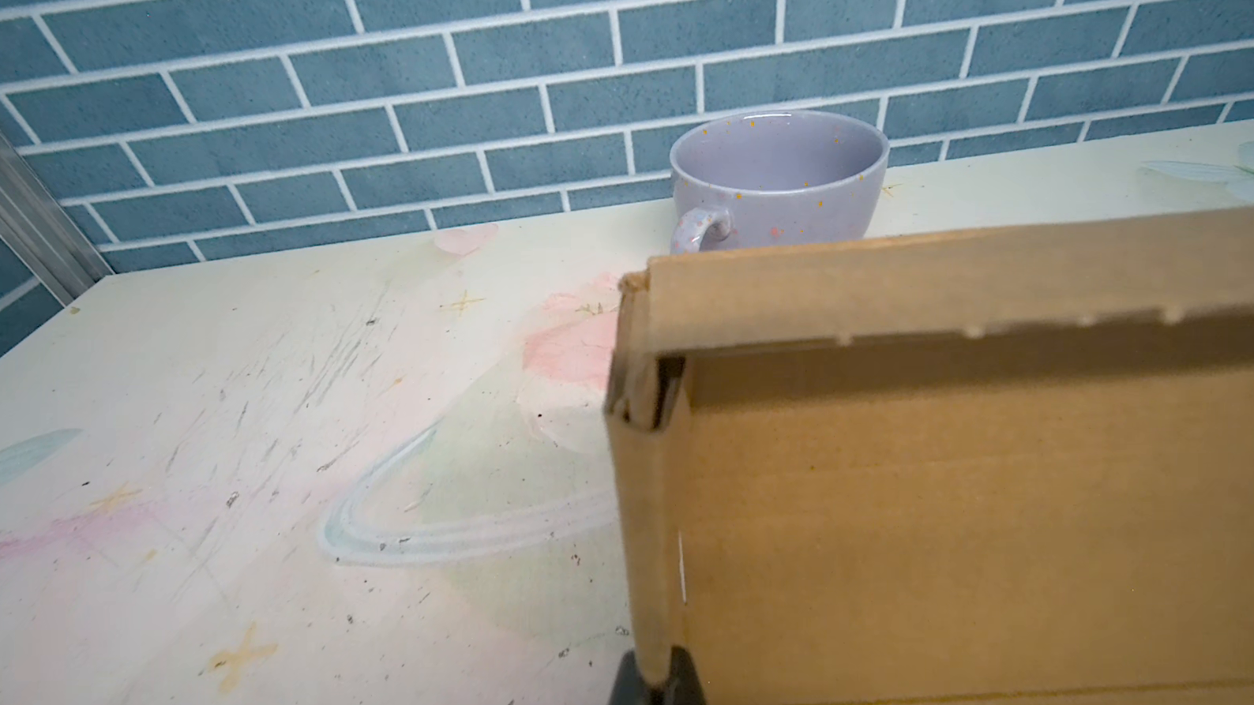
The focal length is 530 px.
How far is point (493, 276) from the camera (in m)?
0.386
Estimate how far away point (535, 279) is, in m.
0.378
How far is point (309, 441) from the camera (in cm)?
28.3
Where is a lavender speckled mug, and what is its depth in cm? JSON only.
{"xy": [779, 174], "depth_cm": 35.5}
